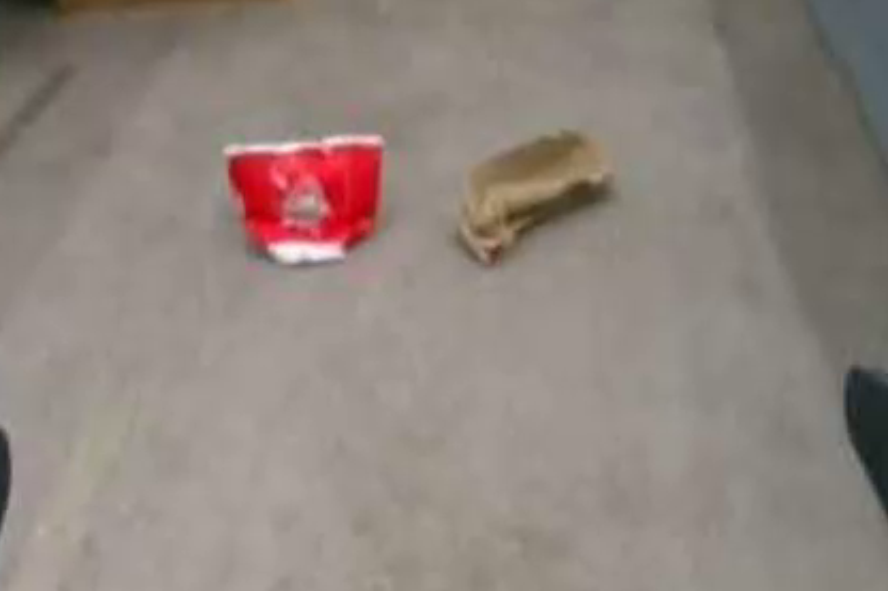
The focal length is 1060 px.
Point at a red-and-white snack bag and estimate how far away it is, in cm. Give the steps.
Pixel: (308, 197)
Endpoints: (241, 207), (379, 195)
Size in pixels = sqrt((379 - 241)**2 + (207 - 195)**2) = 139 px
True size ~ 14.6 cm
Depth = focal length * true size / size in pixels = 1060 * 14.6 / 139 = 111.3 cm
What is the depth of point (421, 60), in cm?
147.7
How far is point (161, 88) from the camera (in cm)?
152.1
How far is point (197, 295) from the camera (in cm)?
108.6
